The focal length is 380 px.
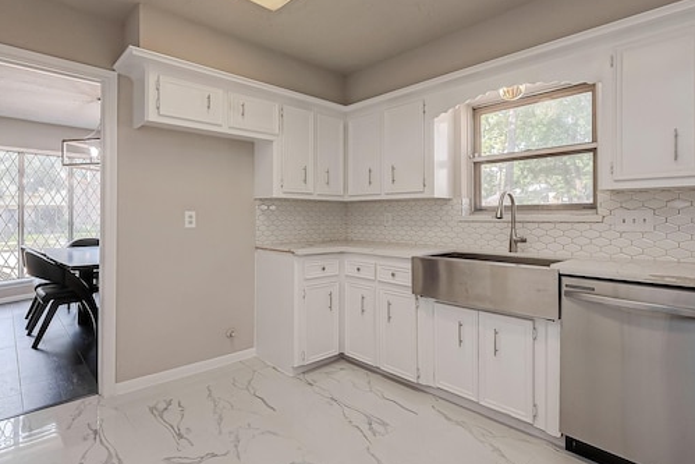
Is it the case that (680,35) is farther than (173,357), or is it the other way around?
(173,357)

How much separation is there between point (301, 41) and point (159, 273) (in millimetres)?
2075

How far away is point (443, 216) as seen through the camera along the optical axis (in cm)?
306

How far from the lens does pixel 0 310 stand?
15.8ft

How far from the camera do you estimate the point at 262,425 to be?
2.22 metres

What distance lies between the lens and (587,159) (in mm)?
2427

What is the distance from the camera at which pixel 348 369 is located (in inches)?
118

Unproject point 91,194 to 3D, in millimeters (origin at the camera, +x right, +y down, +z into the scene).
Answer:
(-4125, -622, 6090)

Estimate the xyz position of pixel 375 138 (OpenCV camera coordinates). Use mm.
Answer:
(238, -809, 3201)

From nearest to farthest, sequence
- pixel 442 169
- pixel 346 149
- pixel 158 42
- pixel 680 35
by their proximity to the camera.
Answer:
1. pixel 680 35
2. pixel 158 42
3. pixel 442 169
4. pixel 346 149

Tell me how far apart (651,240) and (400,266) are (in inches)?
57.0

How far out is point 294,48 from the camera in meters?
3.04

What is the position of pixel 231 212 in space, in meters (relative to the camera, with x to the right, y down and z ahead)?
(-0.95, -0.17, 3.11)

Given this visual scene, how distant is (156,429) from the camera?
219cm

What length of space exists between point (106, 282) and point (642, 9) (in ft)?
11.8

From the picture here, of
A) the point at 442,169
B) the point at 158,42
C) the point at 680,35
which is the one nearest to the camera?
the point at 680,35

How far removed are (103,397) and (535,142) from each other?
11.2 ft

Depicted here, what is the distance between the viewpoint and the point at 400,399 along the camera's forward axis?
2.53m

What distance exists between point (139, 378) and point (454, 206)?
8.58ft

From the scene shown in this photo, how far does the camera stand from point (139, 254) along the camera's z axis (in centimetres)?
268

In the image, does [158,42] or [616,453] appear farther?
[158,42]

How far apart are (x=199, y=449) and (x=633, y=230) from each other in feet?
8.65

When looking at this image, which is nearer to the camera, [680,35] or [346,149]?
[680,35]
